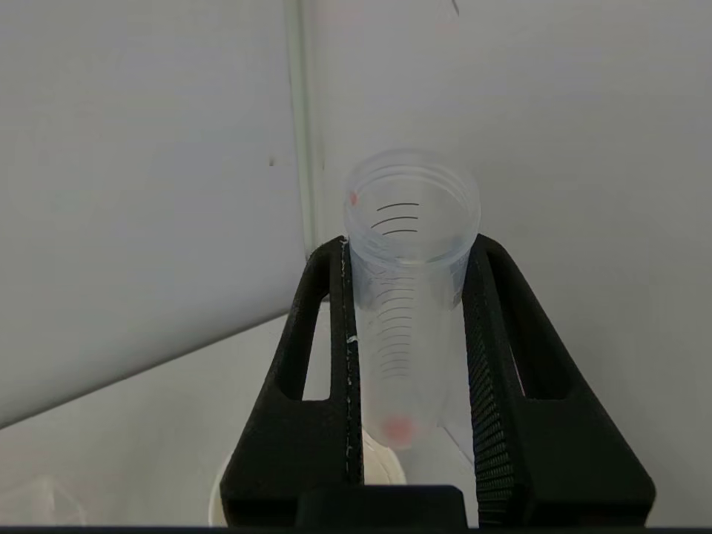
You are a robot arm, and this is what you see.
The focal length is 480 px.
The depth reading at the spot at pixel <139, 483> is twenty-nine centimetres.
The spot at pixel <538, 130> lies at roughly sixteen centimetres from the camera.
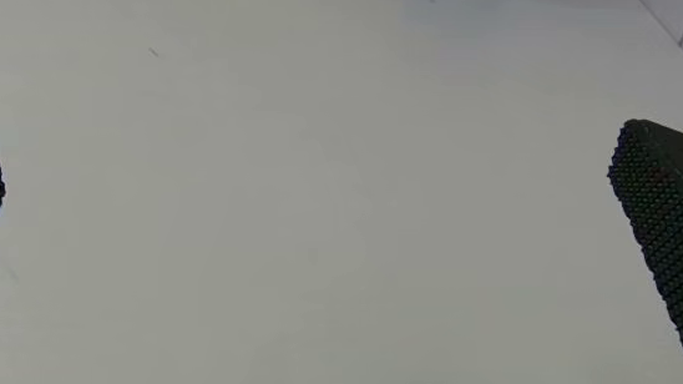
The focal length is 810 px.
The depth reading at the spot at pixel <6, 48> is forty-one centimetres.
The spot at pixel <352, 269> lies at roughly thirty-one centimetres from the camera.
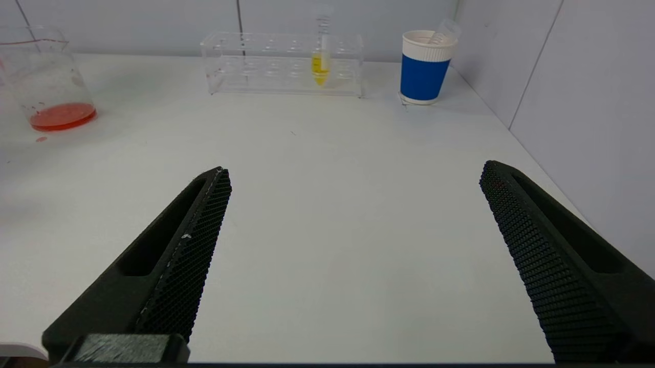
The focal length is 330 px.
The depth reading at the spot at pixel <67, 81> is forty centimetres.
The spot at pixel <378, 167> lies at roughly thirty-seven centimetres from the camera.
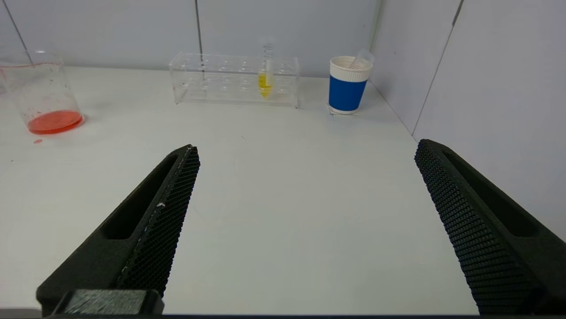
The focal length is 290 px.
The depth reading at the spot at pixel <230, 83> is fifty-seven centimetres.
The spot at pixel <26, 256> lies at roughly twenty-seven centimetres from the camera.
